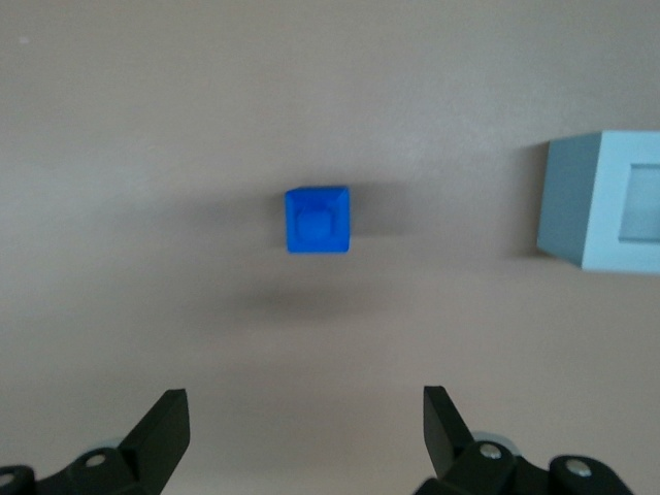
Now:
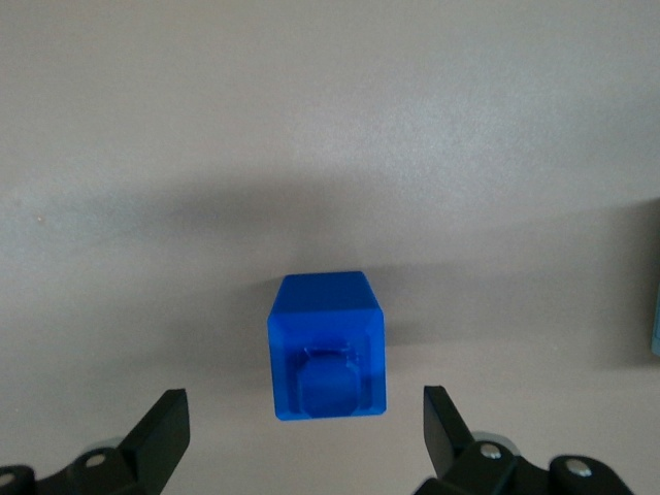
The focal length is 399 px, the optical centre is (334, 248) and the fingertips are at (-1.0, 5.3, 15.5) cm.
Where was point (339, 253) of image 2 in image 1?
[331, 169]
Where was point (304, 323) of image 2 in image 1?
[303, 194]
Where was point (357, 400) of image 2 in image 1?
[331, 238]
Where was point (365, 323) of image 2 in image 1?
[337, 196]
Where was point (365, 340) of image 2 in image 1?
[337, 206]
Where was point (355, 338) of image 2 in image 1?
[331, 204]
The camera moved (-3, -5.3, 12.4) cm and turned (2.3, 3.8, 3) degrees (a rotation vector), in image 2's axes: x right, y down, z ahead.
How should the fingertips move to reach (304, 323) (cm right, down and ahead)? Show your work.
Same point in image 1: (303, 194)
Lens distortion: small
Without the rotation = (303, 194) rotated by (-2.3, -3.8, -3) degrees = (274, 212)
Shift in y = 212 - 323 = -111 px
Pixels from centre = 212 - 248 = -36 px
Depth = (focal length * move down - pixels from centre * move ahead) / shift = (399 * (-5.3) - (-36) * 12.4) / (-111) = (-2114.7 - (-446.4)) / (-111) = -1668.3 / (-111) = 15.0 cm
Right of the camera = (x - centre x) * depth / focal length = (304 - 334) * 15.0 / 399 = -1.1 cm
Down from the camera = (y - centre y) * depth / focal length = (323 - 248) * 15.0 / 399 = 2.8 cm
From the fingertips = (right, down, depth) - fingertips = (-1.1, 2.8, 15.0) - (-1.0, 5.3, 15.5) = (-0.1, -2.5, -0.5) cm
Between the fingers? no
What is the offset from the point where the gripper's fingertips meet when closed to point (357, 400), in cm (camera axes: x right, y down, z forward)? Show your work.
Same point in image 1: (331, 238)
Lens distortion: small
Without the rotation = (331, 238) rotated by (-2.3, -3.8, -3) degrees = (304, 255)
Shift in y = 255 - 400 = -145 px
Pixels from centre = 255 - 248 = 7 px
Depth = (focal length * move down - pixels from centre * move ahead) / shift = (399 * (-5.3) - 7 * 12.4) / (-145) = (-2114.7 - 86.8) / (-145) = -2201.5 / (-145) = 15.2 cm
Right of the camera = (x - centre x) * depth / focal length = (357 - 334) * 15.2 / 399 = 0.9 cm
Down from the camera = (y - centre y) * depth / focal length = (400 - 248) * 15.2 / 399 = 5.8 cm
From the fingertips = (right, down, depth) - fingertips = (0.9, 5.8, 15.2) - (-1.0, 5.3, 15.5) = (1.9, 0.5, -0.3) cm
Between the fingers? yes
